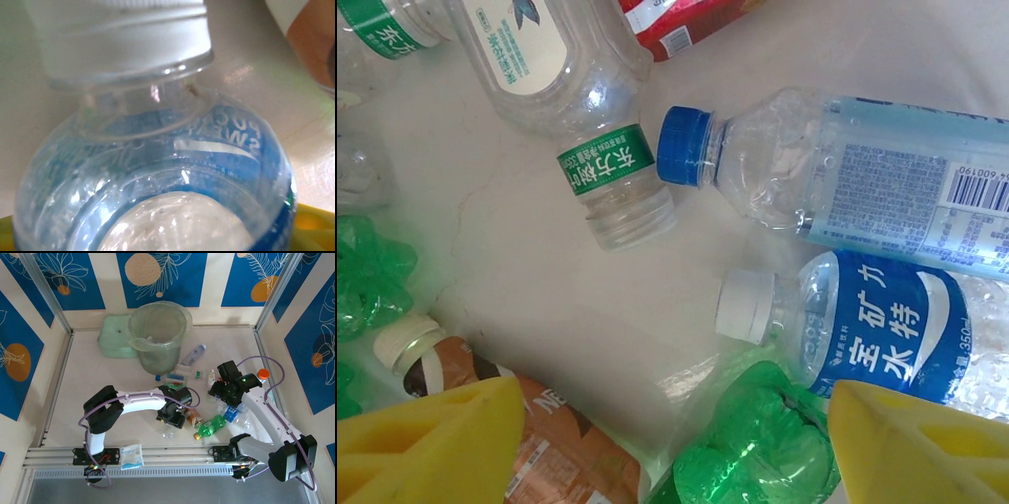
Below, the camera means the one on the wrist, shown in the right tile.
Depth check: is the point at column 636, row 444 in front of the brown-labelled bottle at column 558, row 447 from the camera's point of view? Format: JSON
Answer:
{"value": false}
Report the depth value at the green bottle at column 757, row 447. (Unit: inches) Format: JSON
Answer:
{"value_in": 6.9}
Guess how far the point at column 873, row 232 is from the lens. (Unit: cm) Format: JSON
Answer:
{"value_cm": 14.6}
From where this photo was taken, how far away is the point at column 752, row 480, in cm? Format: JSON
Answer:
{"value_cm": 17.6}
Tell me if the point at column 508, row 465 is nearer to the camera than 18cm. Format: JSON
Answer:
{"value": true}
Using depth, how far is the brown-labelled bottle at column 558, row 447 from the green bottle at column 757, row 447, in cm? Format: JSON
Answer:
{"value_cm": 9.3}
